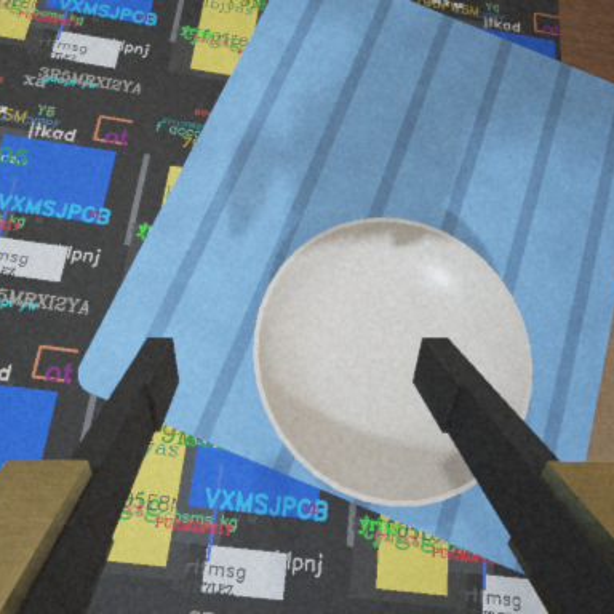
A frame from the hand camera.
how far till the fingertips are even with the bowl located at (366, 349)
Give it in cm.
9.2 cm
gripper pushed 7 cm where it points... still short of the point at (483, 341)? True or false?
True
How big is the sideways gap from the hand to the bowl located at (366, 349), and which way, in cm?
Right: 5.9 cm
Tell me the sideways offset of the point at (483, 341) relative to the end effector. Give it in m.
Right: 0.138 m
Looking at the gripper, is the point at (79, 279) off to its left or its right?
Left
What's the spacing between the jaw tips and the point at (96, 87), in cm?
28.4 cm
